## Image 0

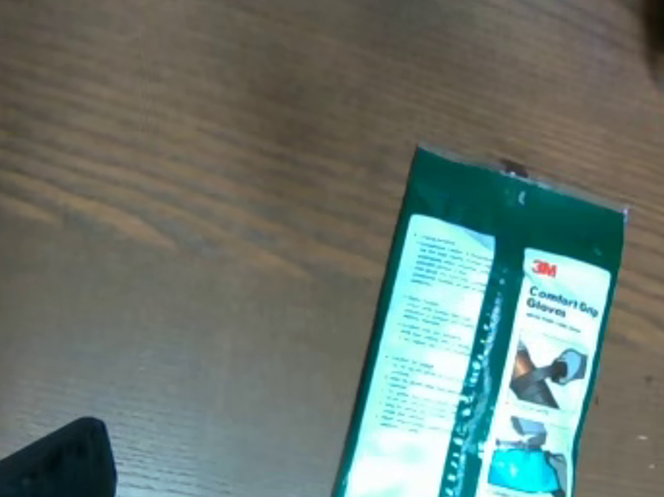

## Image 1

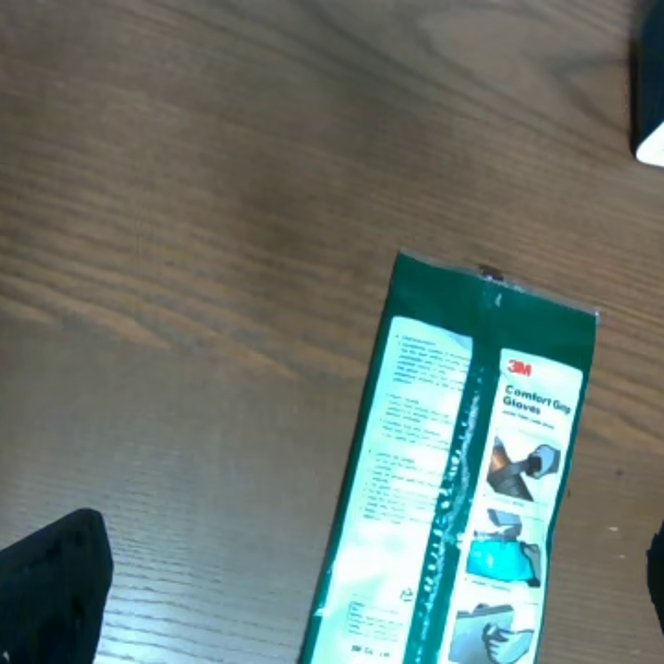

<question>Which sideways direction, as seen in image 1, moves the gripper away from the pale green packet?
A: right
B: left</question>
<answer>B</answer>
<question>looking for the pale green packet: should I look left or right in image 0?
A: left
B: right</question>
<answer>B</answer>
